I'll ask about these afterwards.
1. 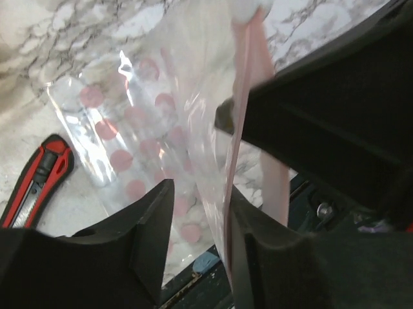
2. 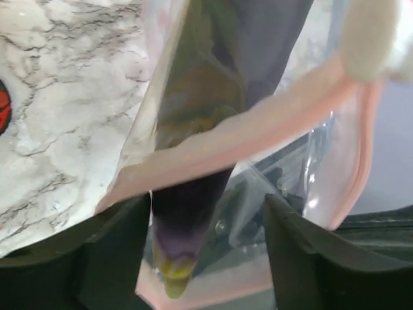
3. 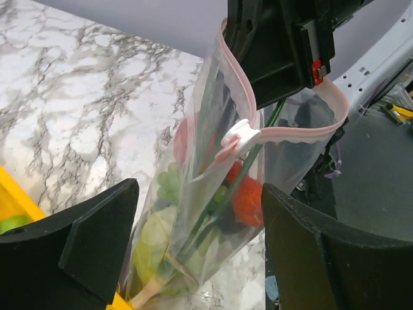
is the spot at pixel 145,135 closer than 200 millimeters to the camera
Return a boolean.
false
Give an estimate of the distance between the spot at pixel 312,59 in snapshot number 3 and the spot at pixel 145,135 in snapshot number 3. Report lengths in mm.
357
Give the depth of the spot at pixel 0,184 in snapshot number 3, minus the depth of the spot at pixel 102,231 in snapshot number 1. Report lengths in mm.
223
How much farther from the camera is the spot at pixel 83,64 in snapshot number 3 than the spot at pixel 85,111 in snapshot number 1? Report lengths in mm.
264
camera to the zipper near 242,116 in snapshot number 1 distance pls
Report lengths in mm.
111
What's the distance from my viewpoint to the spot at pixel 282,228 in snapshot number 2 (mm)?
103
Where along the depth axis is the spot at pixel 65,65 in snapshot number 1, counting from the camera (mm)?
281
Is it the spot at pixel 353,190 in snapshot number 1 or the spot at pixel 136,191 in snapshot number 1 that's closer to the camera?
spot at pixel 353,190 in snapshot number 1
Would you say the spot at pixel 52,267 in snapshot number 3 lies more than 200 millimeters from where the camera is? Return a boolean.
false
